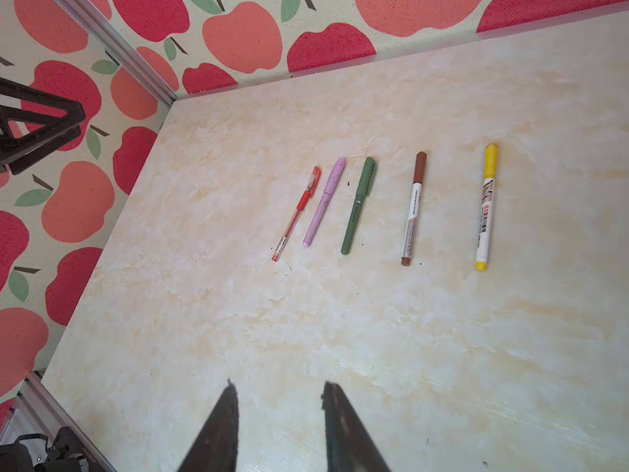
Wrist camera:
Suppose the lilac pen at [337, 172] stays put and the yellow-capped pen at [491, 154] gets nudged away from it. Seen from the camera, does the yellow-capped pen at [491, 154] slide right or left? right
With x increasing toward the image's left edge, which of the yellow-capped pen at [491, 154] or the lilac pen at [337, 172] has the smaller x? the yellow-capped pen
